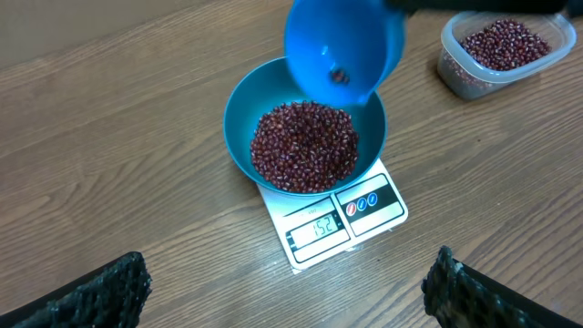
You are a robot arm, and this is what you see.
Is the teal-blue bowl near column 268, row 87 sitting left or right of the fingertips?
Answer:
Left.
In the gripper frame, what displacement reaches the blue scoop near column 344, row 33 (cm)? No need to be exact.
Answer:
4 centimetres right, 6 centimetres up, 16 centimetres forward.
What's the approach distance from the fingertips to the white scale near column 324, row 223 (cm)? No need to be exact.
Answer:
21 centimetres.
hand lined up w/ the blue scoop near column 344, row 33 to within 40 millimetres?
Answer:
No.
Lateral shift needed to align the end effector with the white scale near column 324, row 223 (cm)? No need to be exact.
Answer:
4 centimetres right.
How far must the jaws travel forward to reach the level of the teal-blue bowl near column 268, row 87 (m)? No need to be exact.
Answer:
0.29 metres.
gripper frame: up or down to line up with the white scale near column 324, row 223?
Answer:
Down.
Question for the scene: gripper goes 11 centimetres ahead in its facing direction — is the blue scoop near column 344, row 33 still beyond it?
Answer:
Yes.
